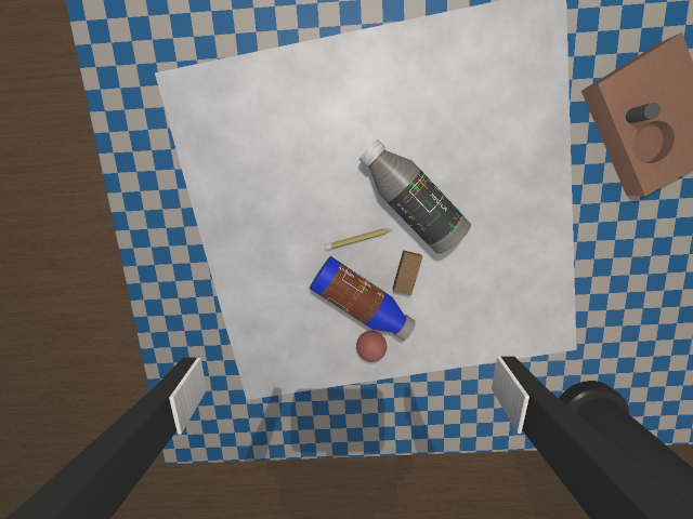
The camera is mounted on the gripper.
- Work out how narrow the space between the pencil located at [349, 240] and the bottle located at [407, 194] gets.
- about 2.2 centimeters
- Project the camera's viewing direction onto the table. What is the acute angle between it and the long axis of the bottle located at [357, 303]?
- about 59 degrees
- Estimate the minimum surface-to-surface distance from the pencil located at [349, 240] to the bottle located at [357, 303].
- about 0.9 centimeters
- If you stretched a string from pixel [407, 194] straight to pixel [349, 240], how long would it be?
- about 9.6 centimeters
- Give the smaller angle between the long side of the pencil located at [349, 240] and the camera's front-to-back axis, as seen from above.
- about 71 degrees
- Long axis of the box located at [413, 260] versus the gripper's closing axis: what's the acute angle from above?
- about 76 degrees
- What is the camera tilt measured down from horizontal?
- about 77 degrees
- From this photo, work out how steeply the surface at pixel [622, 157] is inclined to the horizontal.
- about 89 degrees
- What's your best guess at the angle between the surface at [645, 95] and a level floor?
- about 0 degrees
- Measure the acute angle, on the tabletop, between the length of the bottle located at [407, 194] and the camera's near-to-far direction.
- about 49 degrees
